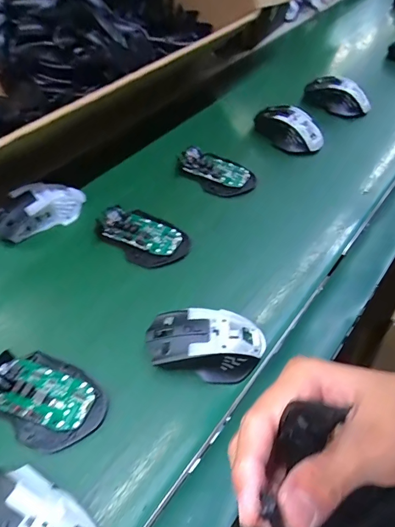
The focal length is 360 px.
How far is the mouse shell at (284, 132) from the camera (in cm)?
57.7
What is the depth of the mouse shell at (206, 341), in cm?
35.6
